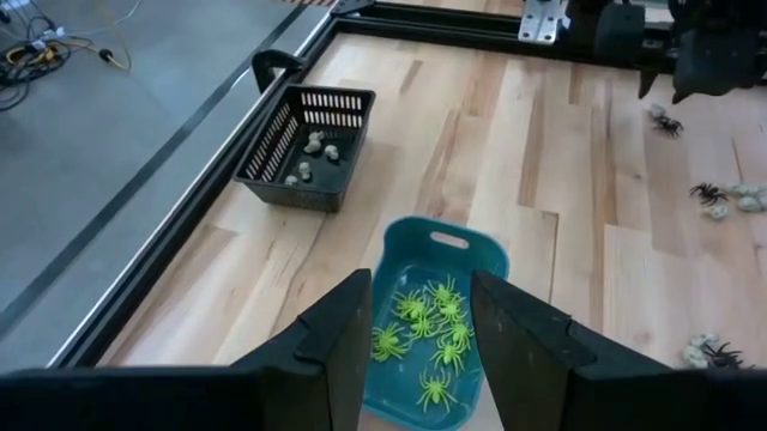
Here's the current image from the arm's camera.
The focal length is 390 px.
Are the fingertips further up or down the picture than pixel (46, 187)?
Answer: Down.
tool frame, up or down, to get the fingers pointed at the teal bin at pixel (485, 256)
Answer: Down.
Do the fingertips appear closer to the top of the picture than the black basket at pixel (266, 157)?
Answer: No.
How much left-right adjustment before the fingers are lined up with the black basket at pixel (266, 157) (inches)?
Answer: 5.6 in left.
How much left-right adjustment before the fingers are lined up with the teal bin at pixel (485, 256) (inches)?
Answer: 2.8 in right.
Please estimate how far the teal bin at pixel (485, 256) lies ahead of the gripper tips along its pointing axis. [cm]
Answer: 19.7 cm.
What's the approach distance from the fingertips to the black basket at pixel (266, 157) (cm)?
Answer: 32.3 cm.
